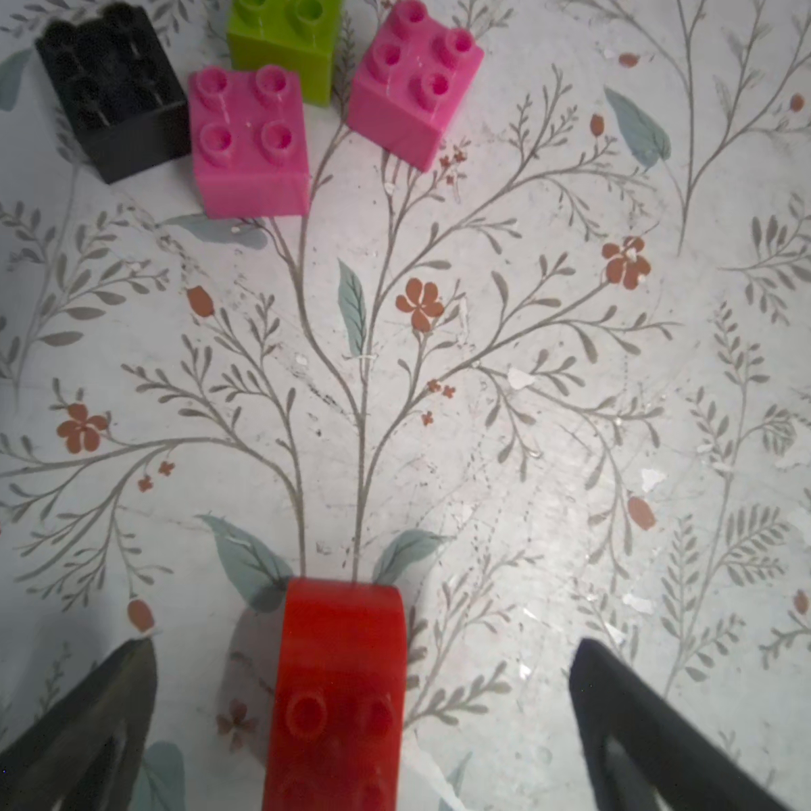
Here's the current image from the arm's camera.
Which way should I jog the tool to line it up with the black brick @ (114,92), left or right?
Left for the black brick @ (114,92).

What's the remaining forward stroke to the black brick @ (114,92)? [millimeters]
About 86mm.

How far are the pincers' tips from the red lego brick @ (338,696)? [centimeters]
The fingertips are 1.9cm from the red lego brick @ (338,696).

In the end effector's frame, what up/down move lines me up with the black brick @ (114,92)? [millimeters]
The up/down move of the end effector in its own frame that lines it up with the black brick @ (114,92) is 103mm up.

